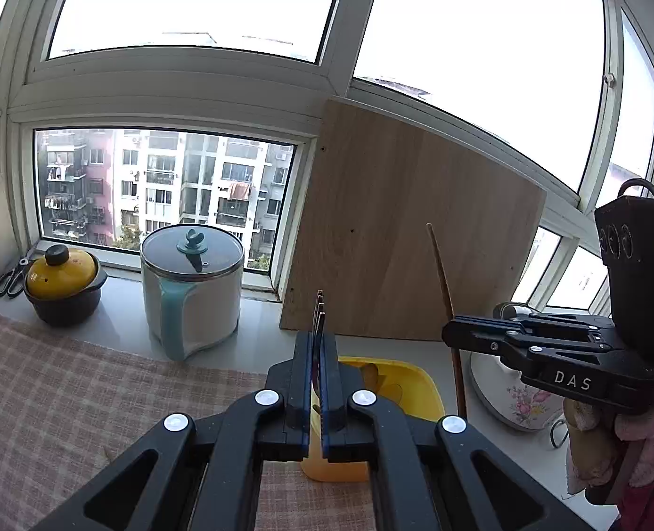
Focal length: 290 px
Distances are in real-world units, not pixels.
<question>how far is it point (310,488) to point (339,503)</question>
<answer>Approx. 4.2 centimeters.</answer>
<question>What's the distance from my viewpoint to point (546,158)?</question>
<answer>Approx. 61.9 centimeters.</answer>
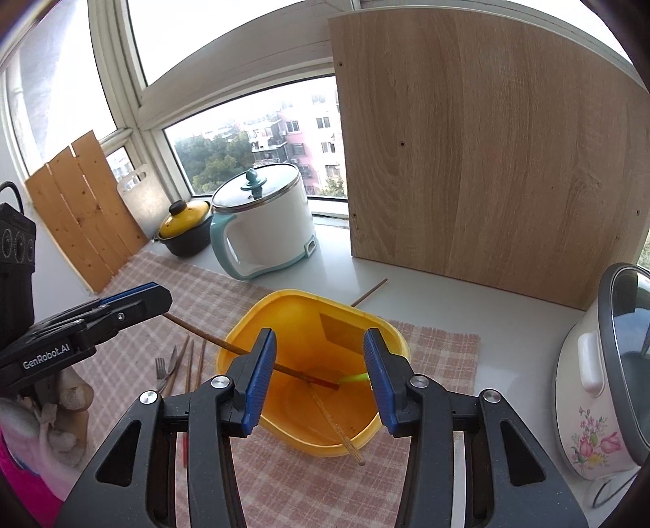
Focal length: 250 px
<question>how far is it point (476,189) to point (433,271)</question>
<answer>Approx. 15.9 centimeters.</answer>
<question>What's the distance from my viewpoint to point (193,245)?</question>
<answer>Approx. 54.8 centimeters.</answer>
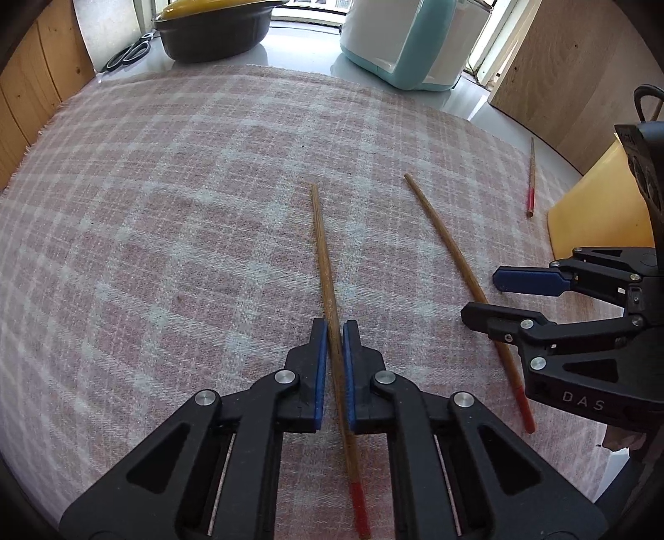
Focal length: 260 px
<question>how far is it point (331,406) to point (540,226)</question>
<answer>Approx. 25.6 centimeters.</answer>
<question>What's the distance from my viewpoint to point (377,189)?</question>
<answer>Approx. 16.8 centimeters.</answer>
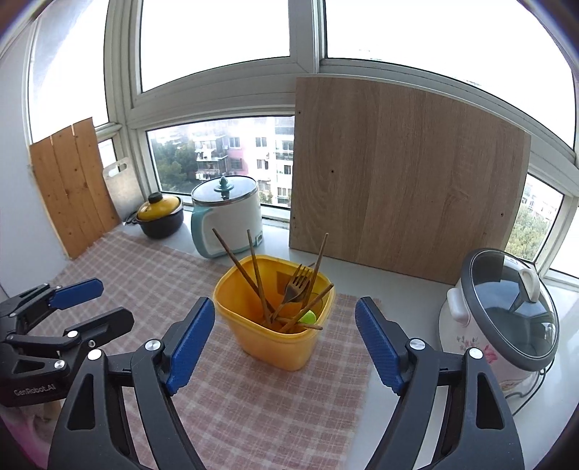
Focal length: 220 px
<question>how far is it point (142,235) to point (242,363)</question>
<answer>Approx. 55.4 centimeters.</answer>
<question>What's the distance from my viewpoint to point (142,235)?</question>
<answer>Approx. 62.9 centimeters.</answer>
